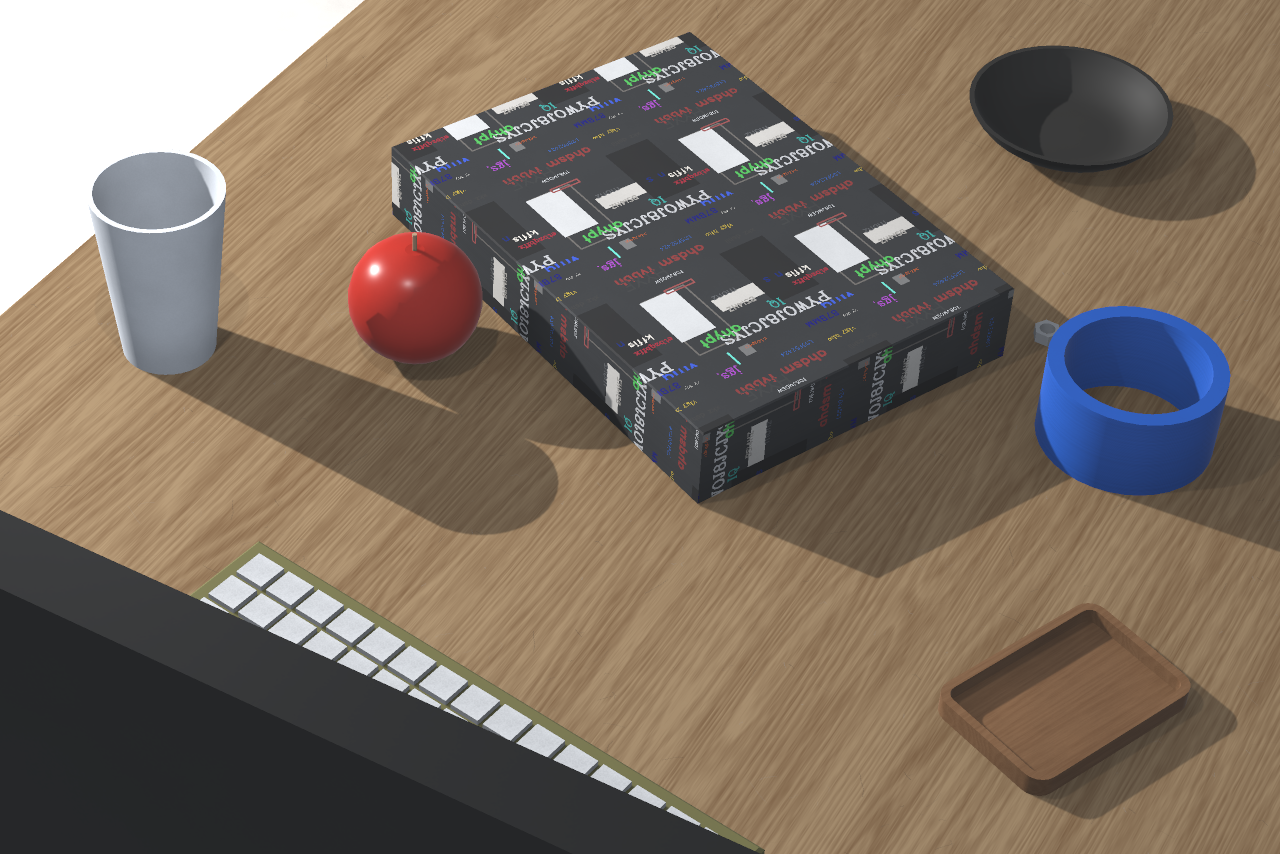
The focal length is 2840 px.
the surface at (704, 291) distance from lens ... 1.5m
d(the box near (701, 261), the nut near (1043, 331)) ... 0.2m
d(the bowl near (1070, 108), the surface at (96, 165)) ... 1.3m
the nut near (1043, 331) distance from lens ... 1.5m
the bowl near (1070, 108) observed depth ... 1.7m
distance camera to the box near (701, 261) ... 1.5m
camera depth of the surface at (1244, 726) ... 1.3m
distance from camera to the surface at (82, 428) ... 1.4m
